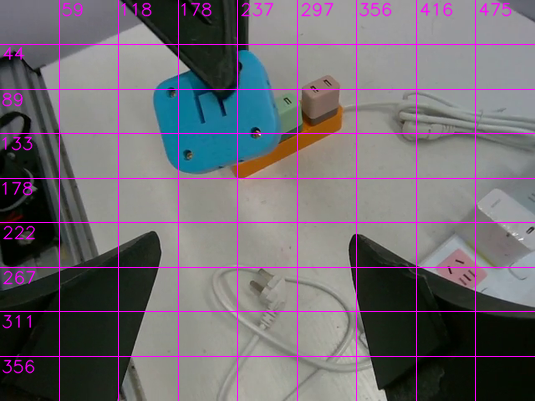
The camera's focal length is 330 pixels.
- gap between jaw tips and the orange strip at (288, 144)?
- 0.276 m
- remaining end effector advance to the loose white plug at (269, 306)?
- 0.045 m
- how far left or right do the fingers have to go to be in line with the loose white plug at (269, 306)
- right 0.008 m
